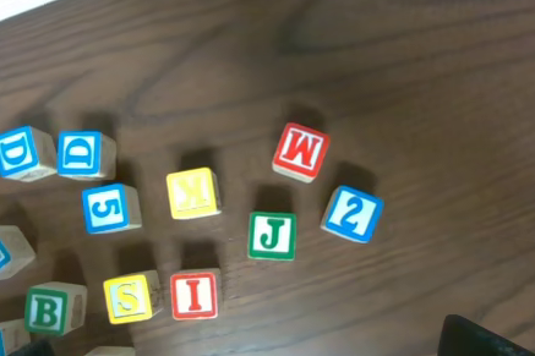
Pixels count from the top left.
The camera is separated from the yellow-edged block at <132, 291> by 26.7 cm.
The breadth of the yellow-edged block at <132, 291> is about 3.5 cm.
